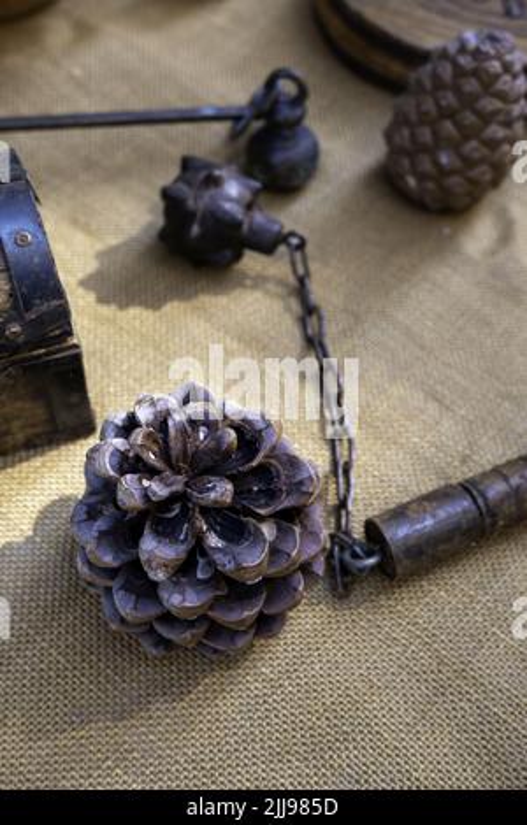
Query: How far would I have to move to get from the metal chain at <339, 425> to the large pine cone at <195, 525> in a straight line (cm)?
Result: ~14.0 cm.
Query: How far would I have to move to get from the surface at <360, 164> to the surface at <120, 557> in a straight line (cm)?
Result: ~31.5 cm.
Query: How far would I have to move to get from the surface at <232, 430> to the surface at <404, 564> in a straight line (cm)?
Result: ~10.0 cm.
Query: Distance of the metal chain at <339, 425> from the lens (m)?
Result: ~0.656 m.
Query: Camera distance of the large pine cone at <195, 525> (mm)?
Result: ~536 mm.
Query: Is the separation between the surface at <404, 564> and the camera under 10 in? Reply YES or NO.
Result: NO.
